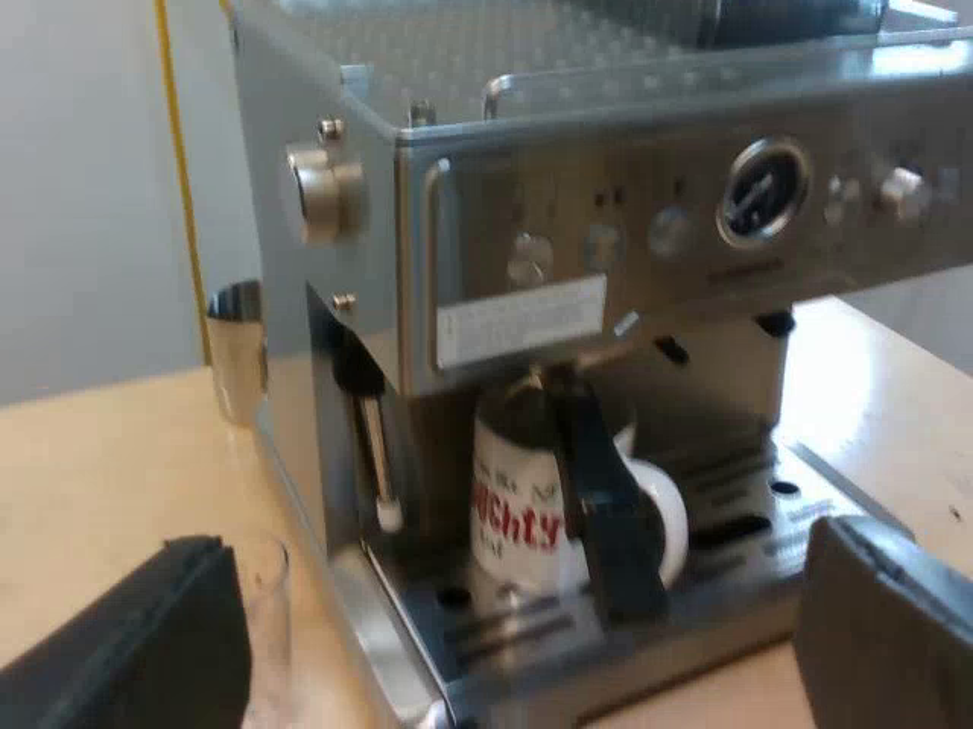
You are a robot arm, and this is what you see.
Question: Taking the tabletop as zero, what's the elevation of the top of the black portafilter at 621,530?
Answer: 7.7 inches

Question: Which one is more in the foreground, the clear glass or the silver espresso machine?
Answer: the silver espresso machine

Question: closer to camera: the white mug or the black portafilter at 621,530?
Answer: the black portafilter

